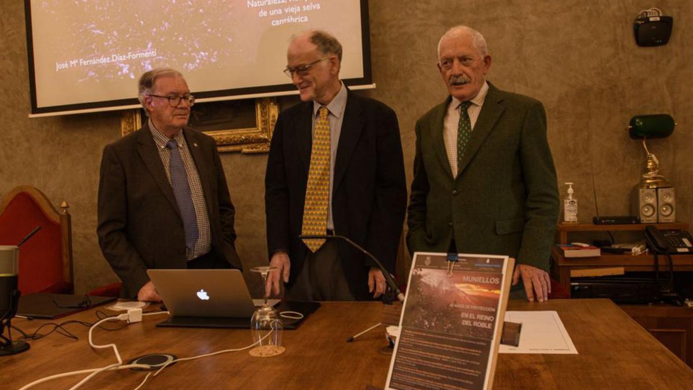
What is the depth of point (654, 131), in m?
2.914
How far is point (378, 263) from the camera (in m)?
1.261
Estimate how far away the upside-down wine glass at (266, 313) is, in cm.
134.8
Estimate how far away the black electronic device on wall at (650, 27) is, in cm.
295.7
